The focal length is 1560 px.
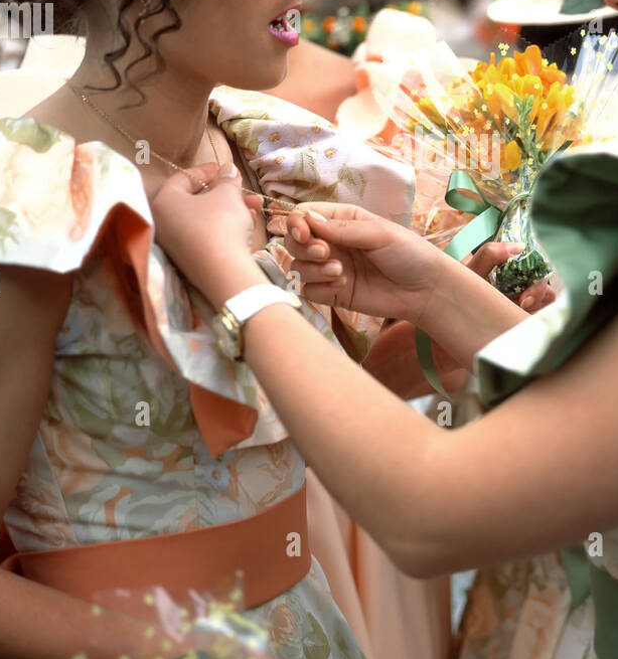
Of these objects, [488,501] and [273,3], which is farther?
[273,3]

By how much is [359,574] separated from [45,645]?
4.90ft

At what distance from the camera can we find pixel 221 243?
6.24 feet

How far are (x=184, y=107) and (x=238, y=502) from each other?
0.55m

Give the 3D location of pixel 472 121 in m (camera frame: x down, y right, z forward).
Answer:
(-0.35, 0.27, 2.61)

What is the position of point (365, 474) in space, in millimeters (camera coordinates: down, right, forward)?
(153, 61, 1675)

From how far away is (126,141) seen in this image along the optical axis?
2.14m

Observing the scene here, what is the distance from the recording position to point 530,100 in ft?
8.39

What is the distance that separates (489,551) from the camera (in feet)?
5.39

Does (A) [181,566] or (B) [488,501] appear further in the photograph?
(A) [181,566]

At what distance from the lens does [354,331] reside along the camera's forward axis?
253 cm

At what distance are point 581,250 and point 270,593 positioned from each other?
76 centimetres

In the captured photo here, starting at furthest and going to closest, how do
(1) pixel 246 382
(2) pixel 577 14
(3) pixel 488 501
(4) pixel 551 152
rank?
(2) pixel 577 14 → (4) pixel 551 152 → (1) pixel 246 382 → (3) pixel 488 501

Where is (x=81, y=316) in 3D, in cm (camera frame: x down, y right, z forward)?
(-2, -28, 196)

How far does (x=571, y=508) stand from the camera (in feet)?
5.26

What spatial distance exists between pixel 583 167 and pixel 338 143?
787 millimetres

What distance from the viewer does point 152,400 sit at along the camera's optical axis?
6.57 feet

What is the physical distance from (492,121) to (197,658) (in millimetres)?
1231

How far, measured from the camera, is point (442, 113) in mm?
2620

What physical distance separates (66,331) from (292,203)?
0.50 meters

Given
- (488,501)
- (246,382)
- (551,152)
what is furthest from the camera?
(551,152)

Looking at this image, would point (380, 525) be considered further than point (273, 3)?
No

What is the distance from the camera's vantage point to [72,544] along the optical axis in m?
2.05
